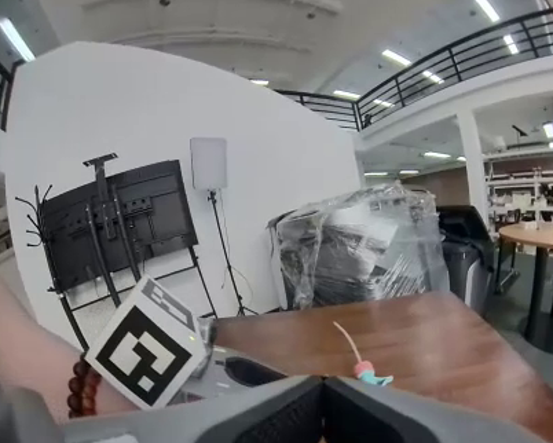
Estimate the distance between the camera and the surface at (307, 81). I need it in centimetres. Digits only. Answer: 434.4
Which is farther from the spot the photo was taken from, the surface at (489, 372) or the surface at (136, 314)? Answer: surface at (489, 372)
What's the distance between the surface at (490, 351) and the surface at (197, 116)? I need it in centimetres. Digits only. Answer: 219.9
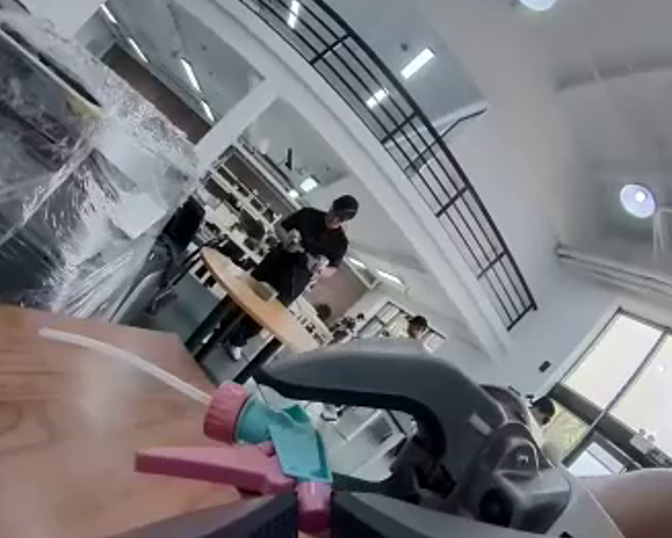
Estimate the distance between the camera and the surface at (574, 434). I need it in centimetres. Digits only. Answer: 311.5
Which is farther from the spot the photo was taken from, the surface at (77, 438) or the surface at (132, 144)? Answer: surface at (132, 144)
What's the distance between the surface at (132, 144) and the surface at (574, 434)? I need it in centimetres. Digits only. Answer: 489.2
